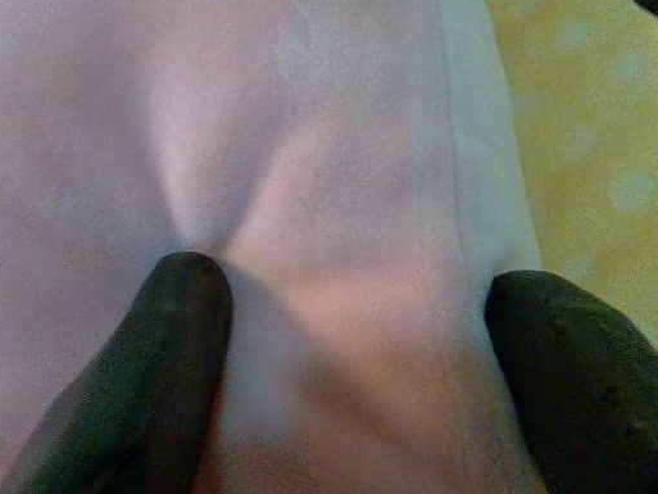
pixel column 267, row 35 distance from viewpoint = 96 millimeters
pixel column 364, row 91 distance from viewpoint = 95 millimeters
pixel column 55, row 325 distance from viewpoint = 91 millimeters
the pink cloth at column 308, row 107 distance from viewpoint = 95 millimeters
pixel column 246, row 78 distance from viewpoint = 96 millimeters
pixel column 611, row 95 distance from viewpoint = 158 millimeters
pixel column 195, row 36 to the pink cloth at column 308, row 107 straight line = 26 millimeters
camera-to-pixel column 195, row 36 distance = 97 millimeters
